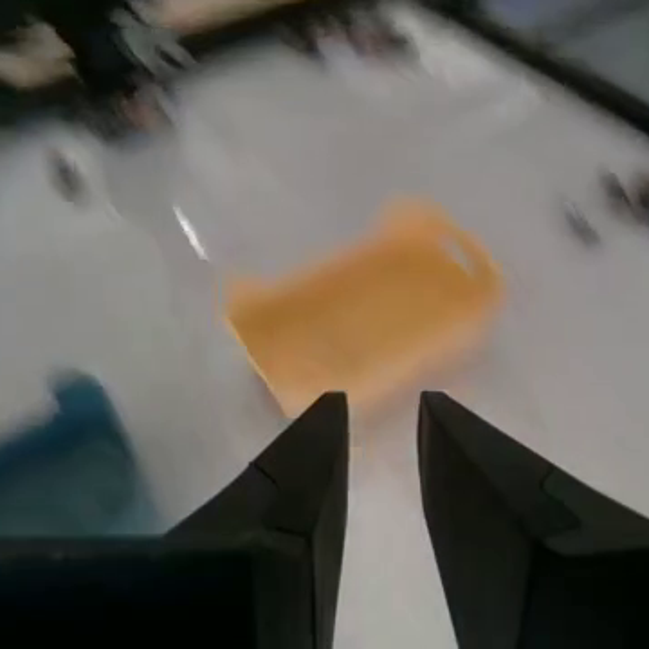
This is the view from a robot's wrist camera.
> After going 59 centimeters forward, am I still short of the orange tray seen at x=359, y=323? Yes or no?
no
